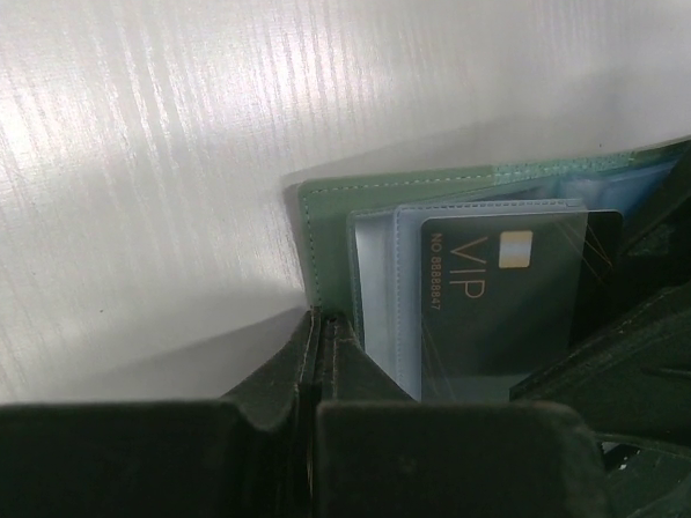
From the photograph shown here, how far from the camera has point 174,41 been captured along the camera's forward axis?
12.0 cm

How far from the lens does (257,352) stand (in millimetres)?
144

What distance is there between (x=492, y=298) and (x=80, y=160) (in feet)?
0.386

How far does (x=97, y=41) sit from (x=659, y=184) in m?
0.159

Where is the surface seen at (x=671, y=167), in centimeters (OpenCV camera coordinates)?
(9.7, -2.7, 13.2)

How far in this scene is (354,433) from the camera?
32 millimetres

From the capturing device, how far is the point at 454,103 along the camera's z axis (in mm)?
160

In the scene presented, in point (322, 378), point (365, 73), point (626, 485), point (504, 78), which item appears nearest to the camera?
point (322, 378)

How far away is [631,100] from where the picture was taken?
7.84 inches

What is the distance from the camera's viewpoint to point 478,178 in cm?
13.8

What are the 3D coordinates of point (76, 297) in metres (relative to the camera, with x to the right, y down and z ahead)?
(-0.072, 0.010, 0.120)

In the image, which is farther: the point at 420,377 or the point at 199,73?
the point at 420,377

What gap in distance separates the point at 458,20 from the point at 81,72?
0.390 feet

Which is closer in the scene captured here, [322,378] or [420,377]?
[322,378]

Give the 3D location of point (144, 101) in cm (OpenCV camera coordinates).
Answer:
(-5.3, -4.2, 12.0)

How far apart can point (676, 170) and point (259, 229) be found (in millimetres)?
121

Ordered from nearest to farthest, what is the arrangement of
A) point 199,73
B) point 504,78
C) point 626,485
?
point 199,73, point 504,78, point 626,485

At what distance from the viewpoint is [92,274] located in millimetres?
121

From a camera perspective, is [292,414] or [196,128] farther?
[196,128]

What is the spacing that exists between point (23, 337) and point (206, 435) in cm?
11.2

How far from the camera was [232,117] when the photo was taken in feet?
0.426

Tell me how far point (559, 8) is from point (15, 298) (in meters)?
0.207

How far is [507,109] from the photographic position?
0.171m
